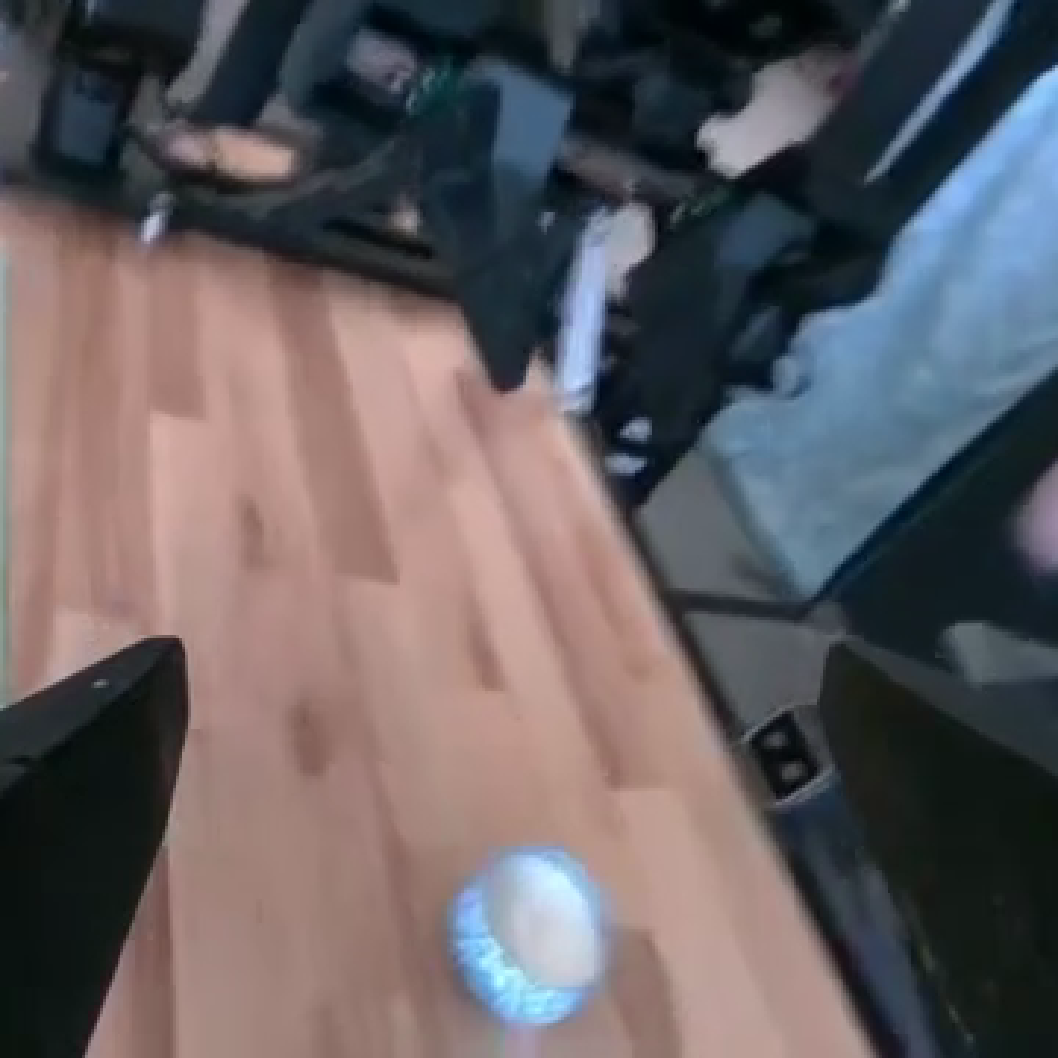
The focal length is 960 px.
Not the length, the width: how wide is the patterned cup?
About 59 mm across.
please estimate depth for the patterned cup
Roughly 368 mm.
